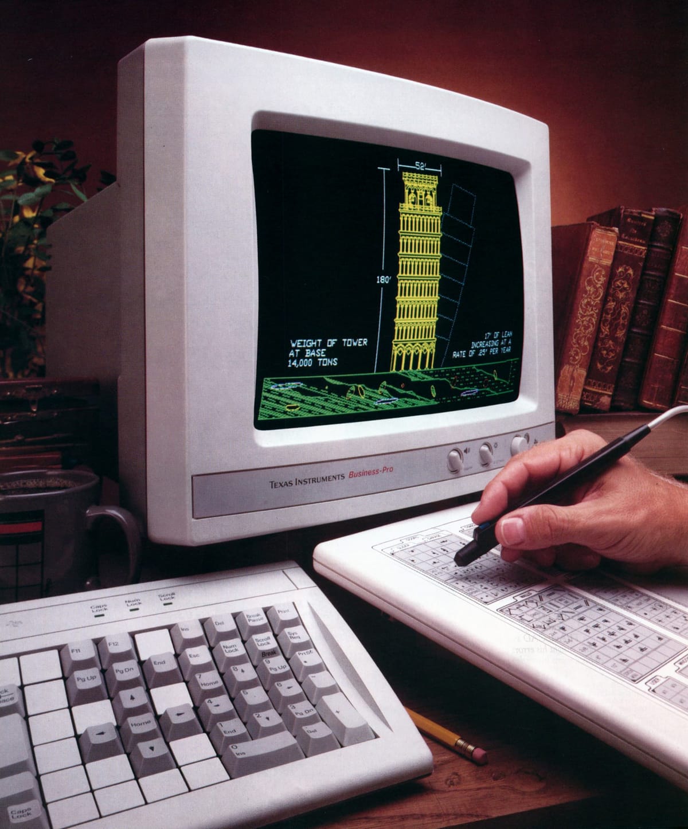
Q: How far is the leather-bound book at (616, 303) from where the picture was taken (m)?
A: approximately 0.884 metres
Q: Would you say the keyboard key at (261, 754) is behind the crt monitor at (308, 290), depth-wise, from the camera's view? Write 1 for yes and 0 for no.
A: 0
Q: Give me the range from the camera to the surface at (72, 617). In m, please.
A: approximately 0.526 metres
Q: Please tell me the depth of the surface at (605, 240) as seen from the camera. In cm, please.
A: approximately 86.6 centimetres
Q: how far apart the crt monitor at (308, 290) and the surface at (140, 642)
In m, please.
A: approximately 0.265 metres
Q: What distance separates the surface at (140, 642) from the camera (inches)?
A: approximately 20.3 inches
